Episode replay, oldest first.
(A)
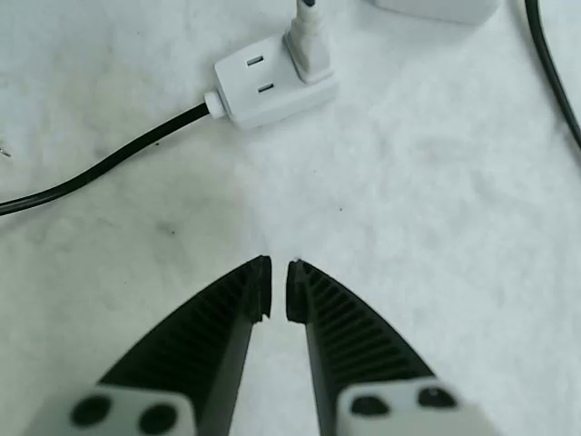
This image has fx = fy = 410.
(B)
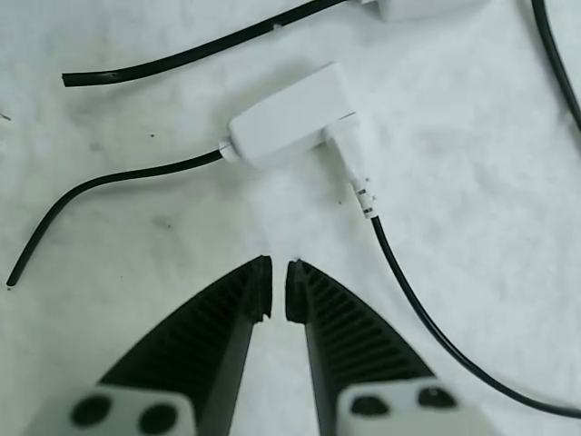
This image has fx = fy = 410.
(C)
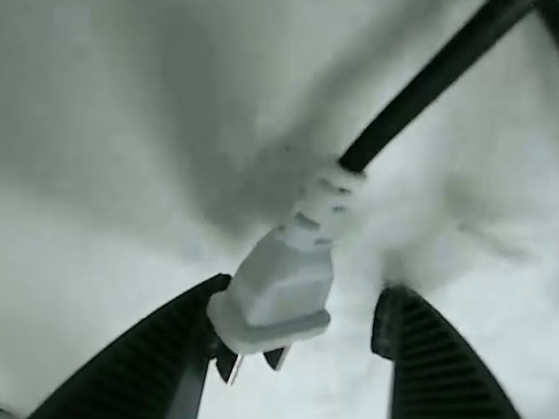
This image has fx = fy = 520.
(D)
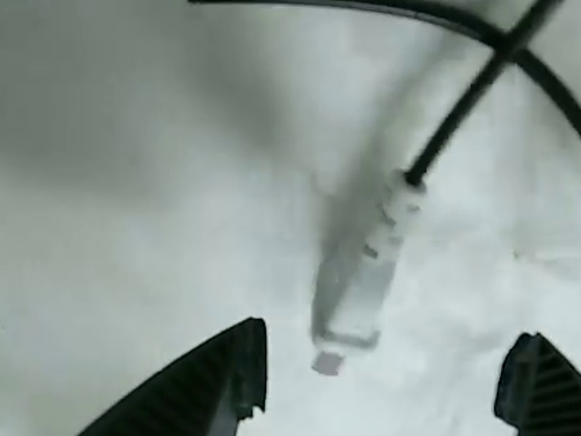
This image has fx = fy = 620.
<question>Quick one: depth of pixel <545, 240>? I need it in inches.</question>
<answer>It's roughly 5.6 inches from the lens.</answer>
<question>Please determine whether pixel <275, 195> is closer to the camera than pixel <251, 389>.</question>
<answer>No.</answer>
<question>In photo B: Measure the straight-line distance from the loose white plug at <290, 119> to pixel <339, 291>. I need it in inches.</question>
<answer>My estimate is 3.3 inches.</answer>
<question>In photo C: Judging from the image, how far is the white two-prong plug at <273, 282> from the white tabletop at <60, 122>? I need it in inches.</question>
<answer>My estimate is 2.3 inches.</answer>
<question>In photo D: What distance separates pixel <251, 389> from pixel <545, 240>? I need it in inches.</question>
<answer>Estimated: 2.9 inches.</answer>
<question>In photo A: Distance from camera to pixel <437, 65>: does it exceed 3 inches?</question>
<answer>Yes.</answer>
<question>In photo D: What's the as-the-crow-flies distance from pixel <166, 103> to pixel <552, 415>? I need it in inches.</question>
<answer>approx 3.8 inches</answer>
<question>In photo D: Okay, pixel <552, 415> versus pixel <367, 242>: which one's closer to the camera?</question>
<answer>Going with pixel <552, 415>.</answer>
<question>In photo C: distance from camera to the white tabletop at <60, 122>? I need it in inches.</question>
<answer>Roughly 4.5 inches from the viewpoint.</answer>
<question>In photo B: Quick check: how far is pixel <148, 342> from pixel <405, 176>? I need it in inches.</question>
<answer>Estimated: 5.0 inches.</answer>
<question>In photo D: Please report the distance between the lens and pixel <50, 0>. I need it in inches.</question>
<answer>Estimated at 5.0 inches.</answer>
